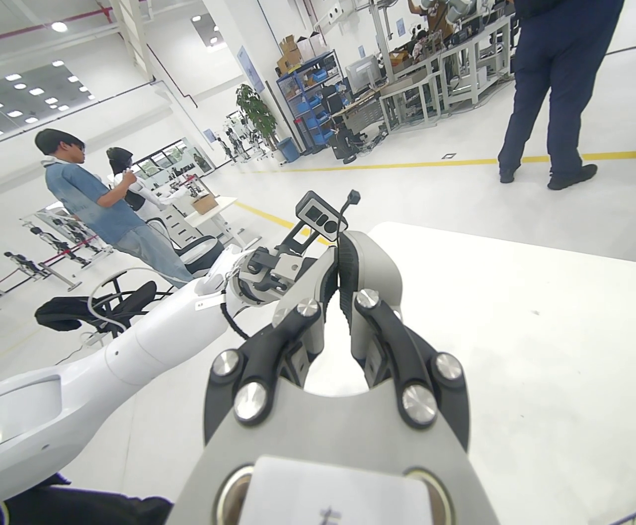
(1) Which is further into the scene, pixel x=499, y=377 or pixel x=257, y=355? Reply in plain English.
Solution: Of pixel x=499, y=377 and pixel x=257, y=355, the camera is farther from pixel x=499, y=377.
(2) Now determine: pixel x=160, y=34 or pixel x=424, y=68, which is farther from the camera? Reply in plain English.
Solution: Looking at pixel x=160, y=34 and pixel x=424, y=68, the one further back is pixel x=160, y=34.
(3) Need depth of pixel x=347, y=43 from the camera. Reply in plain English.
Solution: Pixel x=347, y=43 lies at roughly 461 cm from the camera.
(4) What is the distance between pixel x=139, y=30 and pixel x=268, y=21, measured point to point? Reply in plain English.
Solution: The segment joining pixel x=139, y=30 and pixel x=268, y=21 has a length of 266 cm.
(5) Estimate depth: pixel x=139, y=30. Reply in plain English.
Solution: Judging by eye, pixel x=139, y=30 is 440 cm from the camera.
